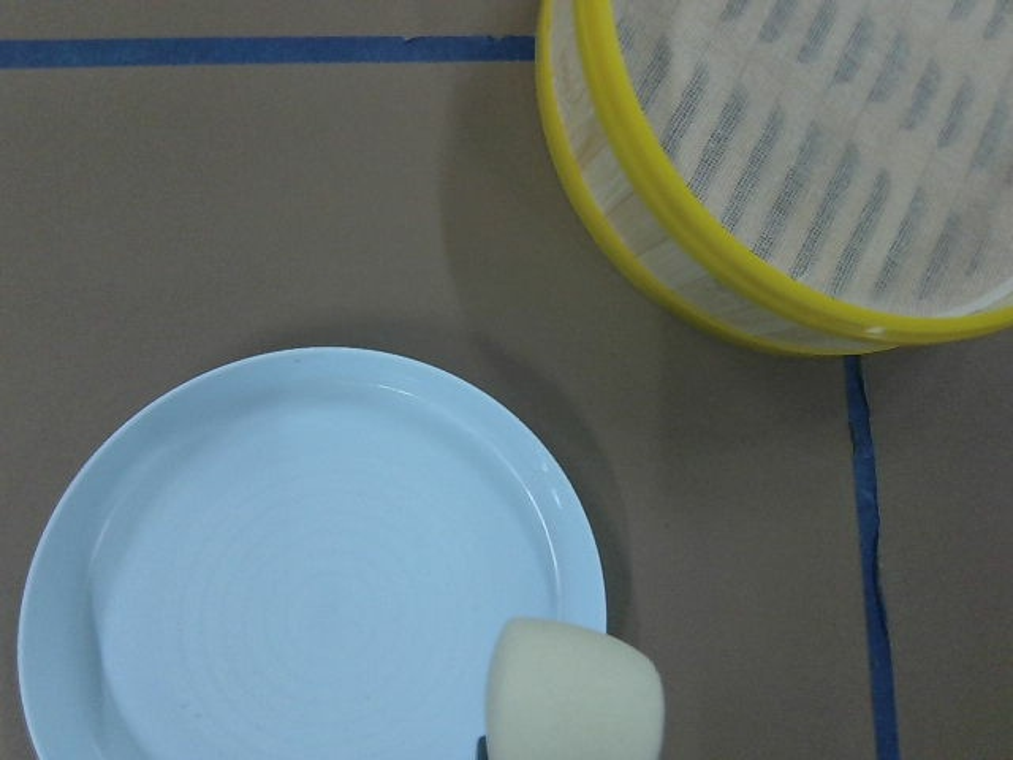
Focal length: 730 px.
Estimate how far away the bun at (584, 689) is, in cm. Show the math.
True size ≈ 3.7 cm
Edge pixels: (488, 689), (662, 689)
Apparent size = 662 - 488 = 174 px
Distance from the camera = focal length · true size / apparent size = 730 · 3.7 / 174 = 15.5 cm
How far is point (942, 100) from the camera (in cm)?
27.6
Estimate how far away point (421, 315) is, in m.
0.267
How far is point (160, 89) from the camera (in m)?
0.256
